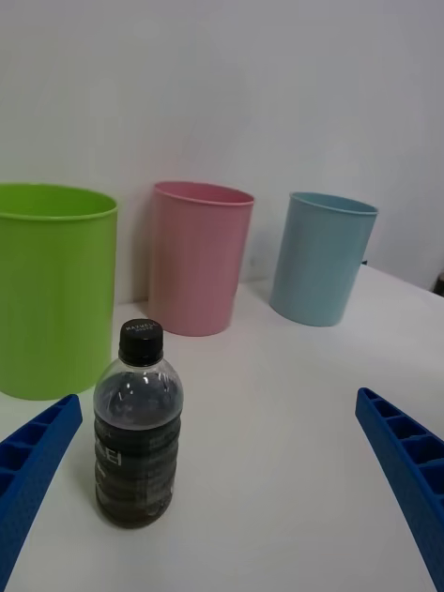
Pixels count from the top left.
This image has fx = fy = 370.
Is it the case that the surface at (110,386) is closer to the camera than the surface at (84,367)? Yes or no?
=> yes
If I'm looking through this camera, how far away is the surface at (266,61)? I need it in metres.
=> about 0.643 metres
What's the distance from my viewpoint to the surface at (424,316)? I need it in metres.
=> about 0.802 metres
